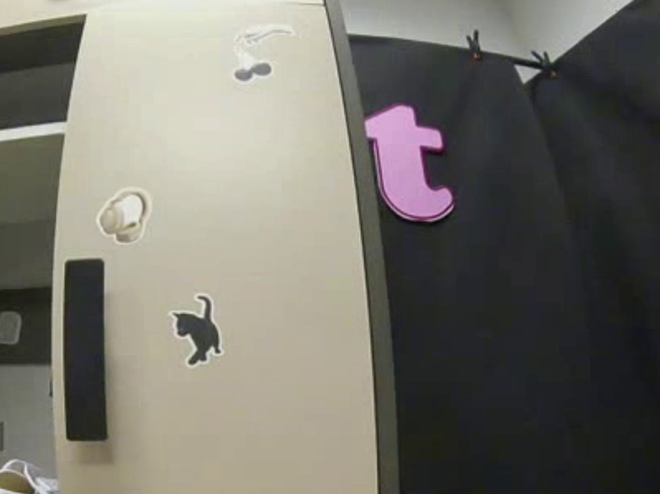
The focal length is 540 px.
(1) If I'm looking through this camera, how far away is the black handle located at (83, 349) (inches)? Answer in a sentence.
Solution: From the lens, the black handle located at (83, 349) is about 13.3 in away.
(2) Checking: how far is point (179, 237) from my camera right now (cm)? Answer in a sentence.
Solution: Seen from the camera, point (179, 237) lies at a depth of 41.7 cm.
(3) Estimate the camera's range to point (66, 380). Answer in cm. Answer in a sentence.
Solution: Along the camera's viewing axis, point (66, 380) is 32.5 cm out.
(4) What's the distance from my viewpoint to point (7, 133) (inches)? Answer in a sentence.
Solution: The camera sees point (7, 133) at a depth of 17.8 in.
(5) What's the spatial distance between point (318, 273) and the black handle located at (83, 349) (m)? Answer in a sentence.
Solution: In the real scene, point (318, 273) and the black handle located at (83, 349) are separated by 0.197 m, point to point.
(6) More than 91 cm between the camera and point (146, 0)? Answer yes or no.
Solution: no
